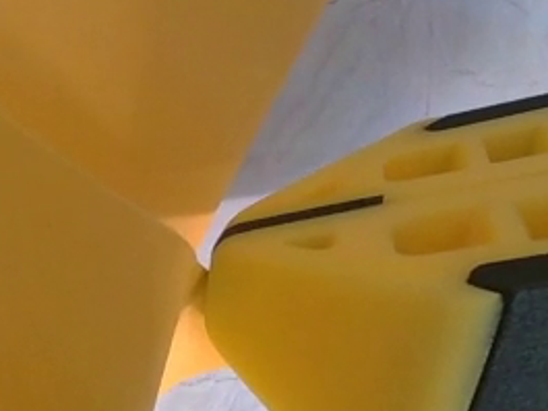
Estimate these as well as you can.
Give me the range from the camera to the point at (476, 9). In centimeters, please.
Maybe 17.3 centimeters.
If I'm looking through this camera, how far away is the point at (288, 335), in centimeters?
9.6 centimeters.
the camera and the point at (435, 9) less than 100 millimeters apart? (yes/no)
no
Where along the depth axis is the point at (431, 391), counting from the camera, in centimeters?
8.2 centimeters or so.
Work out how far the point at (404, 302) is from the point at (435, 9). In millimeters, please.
Close to 92 millimeters.
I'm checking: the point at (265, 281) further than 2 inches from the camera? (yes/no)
yes
